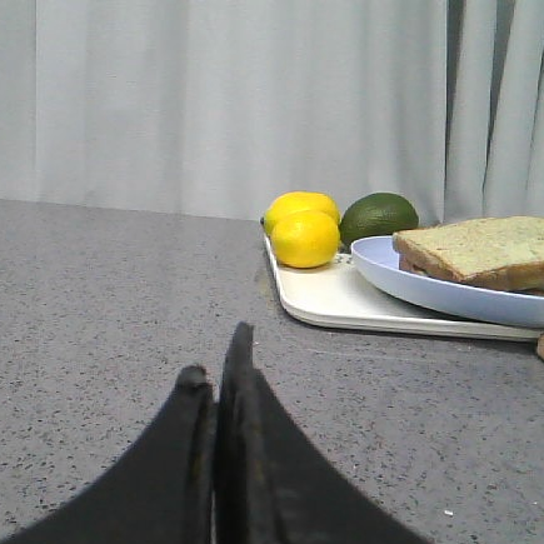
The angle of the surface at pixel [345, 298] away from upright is 89°.
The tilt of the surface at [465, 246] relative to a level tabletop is 11°.
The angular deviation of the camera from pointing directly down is 73°.
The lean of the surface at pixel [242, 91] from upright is 2°.
